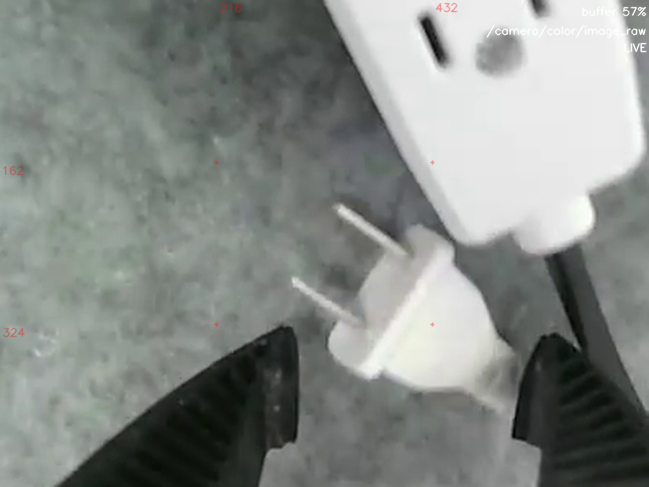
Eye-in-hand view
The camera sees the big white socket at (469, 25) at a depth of 3.2 in.
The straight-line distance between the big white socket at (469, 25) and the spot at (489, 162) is 0.7 in.
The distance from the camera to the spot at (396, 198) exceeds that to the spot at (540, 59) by 1.2 in.
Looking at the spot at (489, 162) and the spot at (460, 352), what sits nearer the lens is the spot at (489, 162).
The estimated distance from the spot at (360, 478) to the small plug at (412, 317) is 1.8 in.
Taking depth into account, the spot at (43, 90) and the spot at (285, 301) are 1.9 in apart.
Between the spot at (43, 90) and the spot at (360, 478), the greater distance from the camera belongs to the spot at (360, 478).
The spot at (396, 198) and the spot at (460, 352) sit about 1.0 in from each other.
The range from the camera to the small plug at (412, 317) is 4.3 in.
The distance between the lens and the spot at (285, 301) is 4.8 in.
